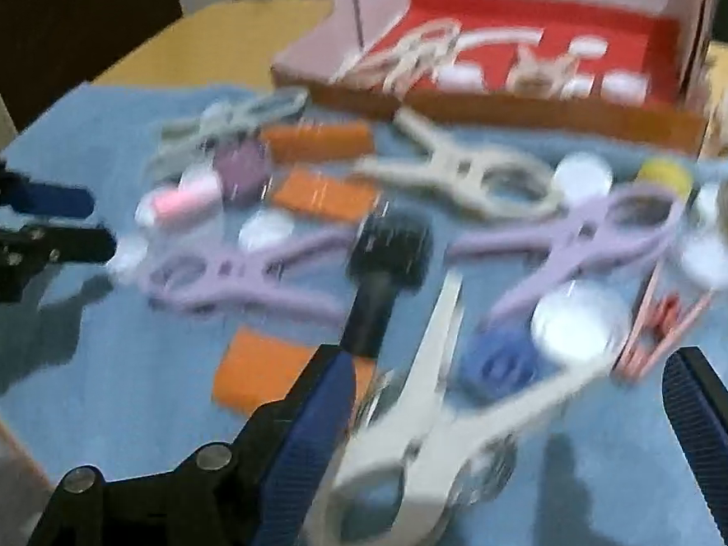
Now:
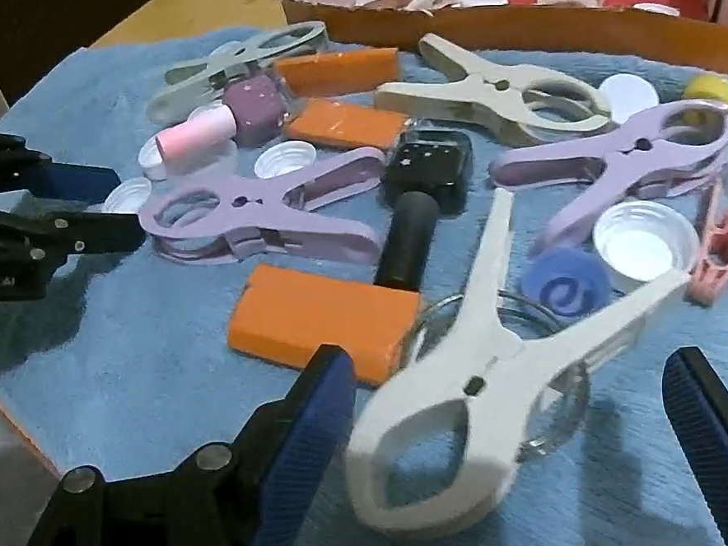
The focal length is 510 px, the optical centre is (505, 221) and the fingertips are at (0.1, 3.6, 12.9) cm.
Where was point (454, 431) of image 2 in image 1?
[395, 486]
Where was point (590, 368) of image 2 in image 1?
[518, 438]
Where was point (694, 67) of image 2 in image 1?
[651, 145]
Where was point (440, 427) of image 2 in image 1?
[384, 483]
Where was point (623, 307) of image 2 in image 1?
[552, 385]
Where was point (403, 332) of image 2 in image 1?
[360, 396]
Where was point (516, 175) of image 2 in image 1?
[470, 256]
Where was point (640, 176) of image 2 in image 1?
[581, 261]
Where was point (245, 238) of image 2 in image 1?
[228, 306]
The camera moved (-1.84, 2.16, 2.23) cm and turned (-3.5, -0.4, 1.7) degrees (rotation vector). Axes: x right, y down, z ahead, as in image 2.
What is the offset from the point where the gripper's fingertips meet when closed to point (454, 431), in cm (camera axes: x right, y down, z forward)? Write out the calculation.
Match in image 1: (395, 486)
Lens distortion: too large to triangulate
Depth ~ 14.6 cm
Right of the camera ~ -1.6 cm
Down from the camera ~ 6.4 cm
From the fingertips = (right, down, depth) - fingertips = (-1.6, 6.4, 14.6) - (0.1, 3.6, 12.9) = (-1.7, 2.8, 1.7) cm
Would the fingertips close on that exact spot? no
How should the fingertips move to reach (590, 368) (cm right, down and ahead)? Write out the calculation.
Match in image 1: (518, 438)
Lens distortion: small
Corrected for the turn = (518, 438) rotated by (3.5, 0.4, -1.7) degrees = (527, 402)
Disparity in x = 527 - 590 = -63 px
Pixels from centre = 527 - 505 = 22 px
Depth = (focal length * move right - pixels from centre * move ahead) / disparity = (510 * (-1.84) - 22 * 2.23) / (-63) = (-938.4 - 49.06) / (-63) = -987.46 / (-63) = 15.7 cm
Right of the camera ~ 2.7 cm
Down from the camera ~ 4.7 cm
From the fingertips = (right, down, depth) - fingertips = (2.7, 4.7, 15.7) - (0.1, 3.6, 12.9) = (2.6, 1.1, 2.8) cm
Would the fingertips close on that exact spot? no
